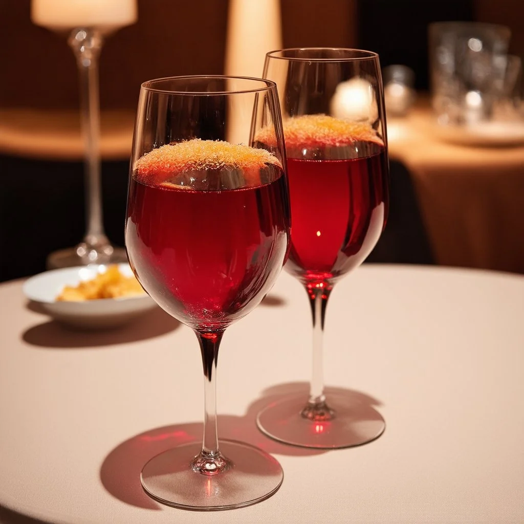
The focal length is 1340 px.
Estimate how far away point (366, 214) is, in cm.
74.8
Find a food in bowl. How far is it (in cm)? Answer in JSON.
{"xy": [103, 287], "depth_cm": 92.8}
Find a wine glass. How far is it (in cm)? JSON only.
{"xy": [206, 252], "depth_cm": 66.6}
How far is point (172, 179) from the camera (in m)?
0.67
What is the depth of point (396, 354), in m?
0.86
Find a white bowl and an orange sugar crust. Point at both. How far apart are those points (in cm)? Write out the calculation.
White bowl: at (84, 308), depth ≈ 87.5 cm
Orange sugar crust: at (200, 158), depth ≈ 66.9 cm
Gap across the image ≈ 11.8 cm
Depth gap = 87.5 - 66.9 = 20.6 cm
Distance = sqrt(gap across the image^2 + depth gap^2) = sqrt(11.8^2 + 20.6^2) = 23.7 cm
